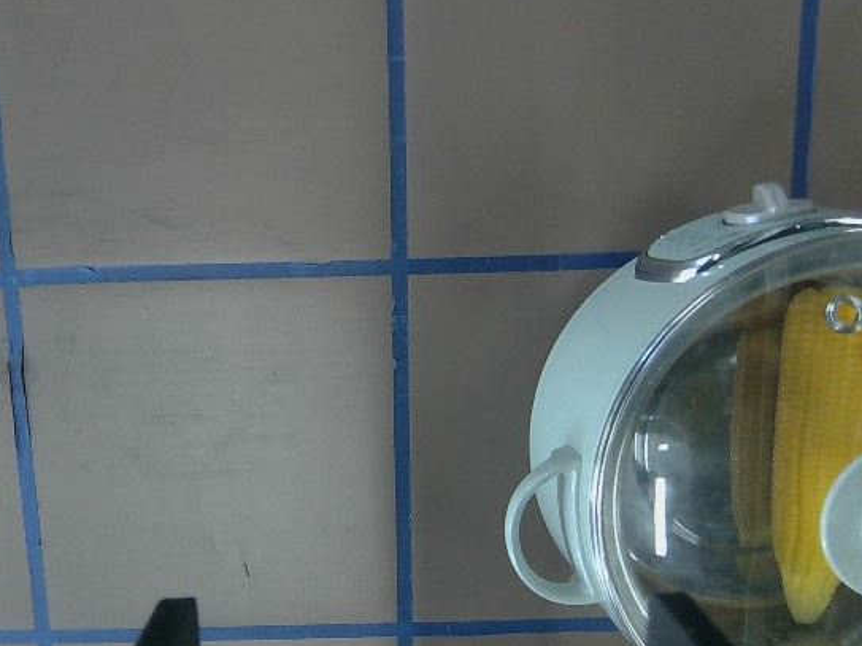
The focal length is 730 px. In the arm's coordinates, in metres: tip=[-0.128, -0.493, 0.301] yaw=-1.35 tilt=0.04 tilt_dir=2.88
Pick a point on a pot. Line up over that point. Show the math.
Pot: pixel (570, 378)
Spot straight below the gripper: (388, 372)
Error right in the picture ≈ 0.096 m
Error up in the picture ≈ 0.007 m
Picture right, in the arm's axes = (cos(yaw), sin(yaw)) = (cos(-1.35), sin(-1.35)) = (0.219, -0.976)
Picture up, in the arm's axes = (-sin(yaw), cos(yaw)) = (0.976, 0.219)
Move = error right × picture right + error up × picture up = 0.096 × (0.219, -0.976) + 0.007 × (0.976, 0.219) = (0.028, -0.092) m
Target = tip + move = (-0.128, -0.493) + (0.028, -0.092) = (-0.100, -0.585) m
Length of the move = √(0.028² + (-0.092)²) = 0.096 m
Lined up already (within 0.02 m)? 0.096 ≥ 0.02, so no
